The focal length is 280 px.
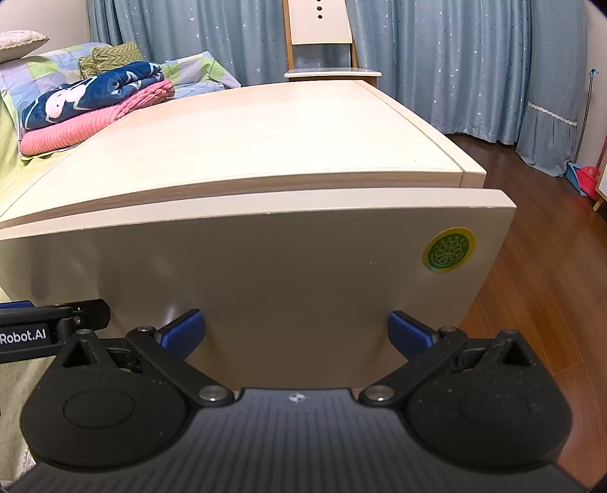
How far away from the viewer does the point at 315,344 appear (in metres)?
0.144

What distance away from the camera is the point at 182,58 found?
1.168 meters

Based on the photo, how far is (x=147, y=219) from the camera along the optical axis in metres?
0.099

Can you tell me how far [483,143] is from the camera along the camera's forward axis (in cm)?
145.3

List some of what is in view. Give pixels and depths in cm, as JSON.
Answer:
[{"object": "round green sticker", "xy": [448, 249], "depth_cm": 10.5}, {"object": "chair", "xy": [323, 46], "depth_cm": 125.6}]

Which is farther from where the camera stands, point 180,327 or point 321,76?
point 321,76

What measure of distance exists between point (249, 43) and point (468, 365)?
5.328 ft

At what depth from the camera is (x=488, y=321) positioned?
1.830 ft

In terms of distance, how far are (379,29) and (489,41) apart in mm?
709

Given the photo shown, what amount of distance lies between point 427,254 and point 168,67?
158.7cm

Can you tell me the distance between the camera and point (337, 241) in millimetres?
103

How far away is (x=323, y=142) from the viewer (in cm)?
16.0

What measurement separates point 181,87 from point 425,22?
53.41 inches

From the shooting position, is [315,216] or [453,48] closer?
[315,216]

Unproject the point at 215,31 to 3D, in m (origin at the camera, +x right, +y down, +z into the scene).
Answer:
(-0.464, -1.181, 1.168)

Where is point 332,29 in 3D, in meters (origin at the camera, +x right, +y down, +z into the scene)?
(0.164, -1.125, 1.139)

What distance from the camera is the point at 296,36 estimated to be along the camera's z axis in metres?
1.169

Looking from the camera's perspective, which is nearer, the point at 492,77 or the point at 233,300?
the point at 233,300
